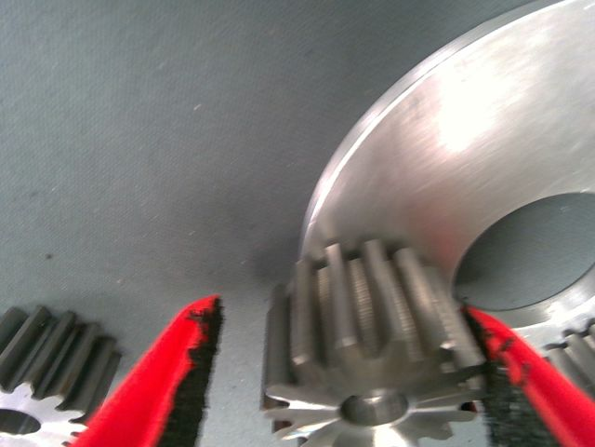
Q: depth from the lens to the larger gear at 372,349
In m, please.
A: The larger gear at 372,349 sits about 0.071 metres away.
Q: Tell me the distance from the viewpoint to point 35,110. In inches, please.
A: About 3.1 inches from the camera.
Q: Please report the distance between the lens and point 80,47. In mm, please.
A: 73 millimetres, roughly.
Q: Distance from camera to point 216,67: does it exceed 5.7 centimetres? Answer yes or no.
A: yes
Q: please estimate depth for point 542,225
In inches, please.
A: Roughly 4.2 inches.
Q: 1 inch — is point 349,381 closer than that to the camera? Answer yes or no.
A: no
